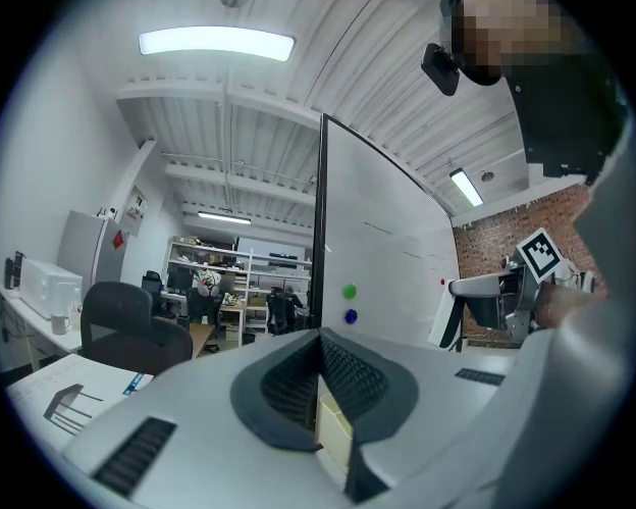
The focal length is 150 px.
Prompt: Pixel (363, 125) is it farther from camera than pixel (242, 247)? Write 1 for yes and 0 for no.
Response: 0

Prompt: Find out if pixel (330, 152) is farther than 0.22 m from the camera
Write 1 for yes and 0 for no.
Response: 1

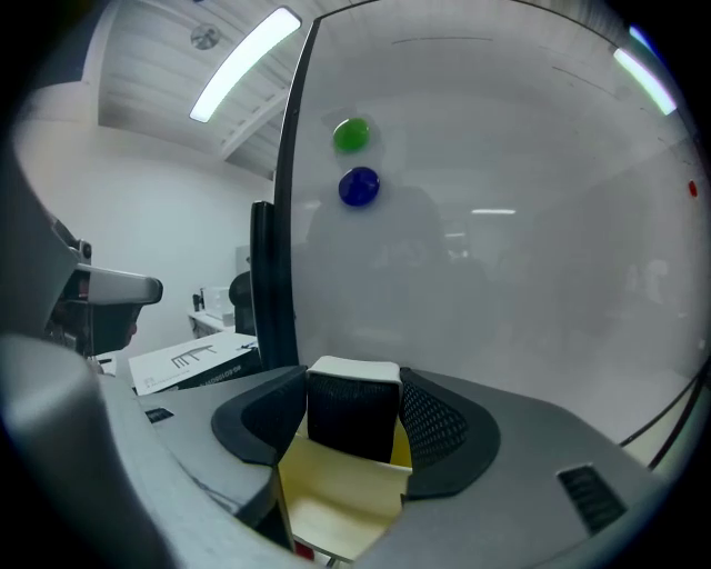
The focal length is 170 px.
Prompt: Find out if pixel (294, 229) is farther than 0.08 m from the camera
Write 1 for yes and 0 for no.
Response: 1

